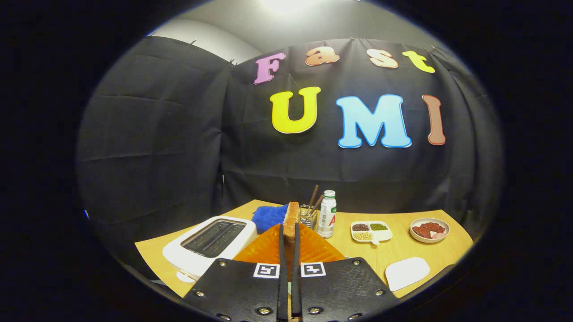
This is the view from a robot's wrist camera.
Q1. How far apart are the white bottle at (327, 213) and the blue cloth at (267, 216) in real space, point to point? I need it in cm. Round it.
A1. It comes to 24 cm.

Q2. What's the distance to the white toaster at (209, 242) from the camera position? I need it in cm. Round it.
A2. The camera is 20 cm from the white toaster at (209, 242).

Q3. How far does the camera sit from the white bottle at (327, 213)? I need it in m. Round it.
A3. 0.46 m.

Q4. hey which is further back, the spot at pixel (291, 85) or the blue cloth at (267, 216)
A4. The spot at pixel (291, 85) is more distant.

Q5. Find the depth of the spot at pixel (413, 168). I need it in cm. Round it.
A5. It's about 53 cm away.

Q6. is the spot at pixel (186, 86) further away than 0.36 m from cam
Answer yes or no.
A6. yes

